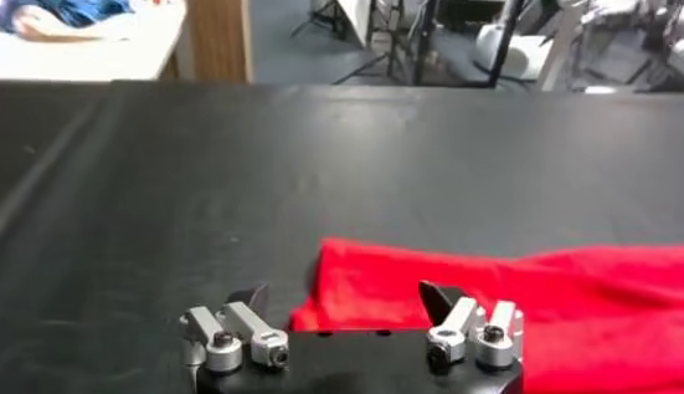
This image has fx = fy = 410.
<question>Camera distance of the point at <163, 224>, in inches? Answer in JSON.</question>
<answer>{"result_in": 12.7}</answer>
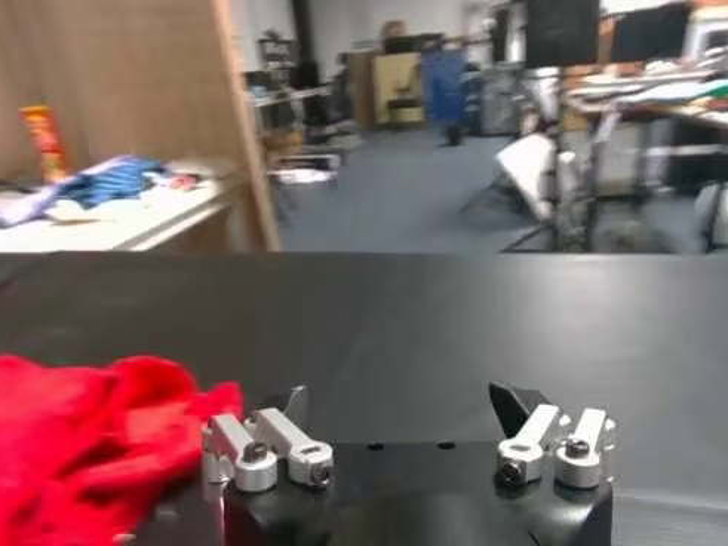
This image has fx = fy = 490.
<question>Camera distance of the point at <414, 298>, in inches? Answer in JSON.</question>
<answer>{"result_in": 19.6}</answer>
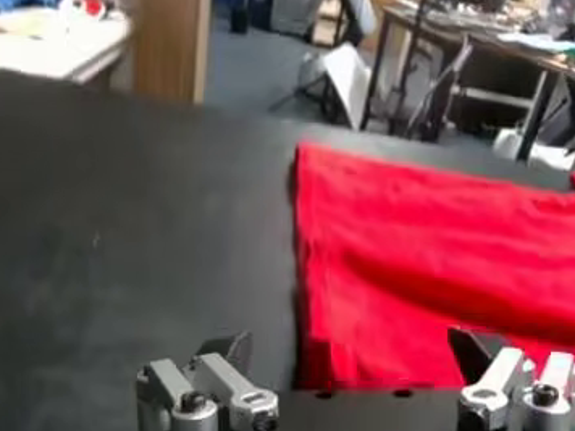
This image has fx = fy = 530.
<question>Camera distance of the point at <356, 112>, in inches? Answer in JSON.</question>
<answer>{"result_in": 127.2}</answer>
